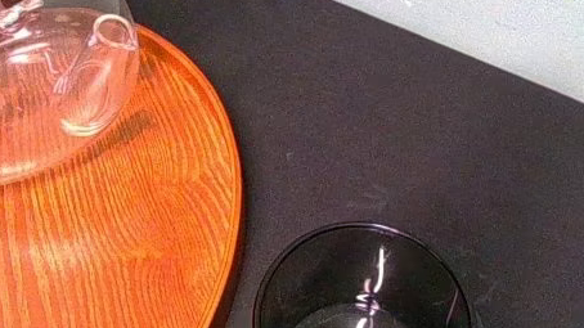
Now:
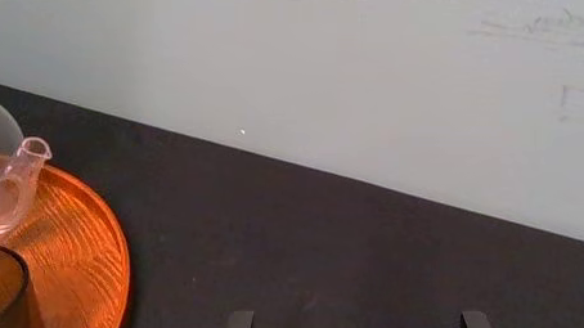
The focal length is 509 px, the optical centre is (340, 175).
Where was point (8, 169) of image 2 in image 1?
[90, 52]
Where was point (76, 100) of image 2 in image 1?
out of view
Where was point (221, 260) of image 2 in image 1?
[362, 203]
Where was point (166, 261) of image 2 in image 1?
[290, 193]
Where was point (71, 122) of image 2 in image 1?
out of view
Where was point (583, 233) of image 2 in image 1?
out of view
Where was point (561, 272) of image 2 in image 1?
out of view
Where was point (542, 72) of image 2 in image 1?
out of view
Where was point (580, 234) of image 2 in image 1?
out of view
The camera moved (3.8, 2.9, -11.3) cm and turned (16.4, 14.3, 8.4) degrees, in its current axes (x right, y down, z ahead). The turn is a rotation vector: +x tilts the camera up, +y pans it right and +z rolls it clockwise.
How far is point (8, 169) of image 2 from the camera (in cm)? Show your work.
In image 1: (90, 52)
Lens distortion: small
With the camera's turn undone = (90, 52) rotated by (-16.4, -14.3, -8.4) degrees = (-94, 246)
Shift in x = -94 - 8 = -102 px
Pixels from centre = -94 - 340 = -434 px
Depth = (focal length · move right - pixels from centre · move ahead) / shift = (509 · 3.8 - (-434) · (-11.3)) / (-102) = (1934.2 - 4904.2) / (-102) = -2970 / (-102) = 29.1 cm
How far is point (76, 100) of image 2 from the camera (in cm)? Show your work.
In image 1: out of view, so can't triangulate
Estimated depth ≈ 51.5 cm
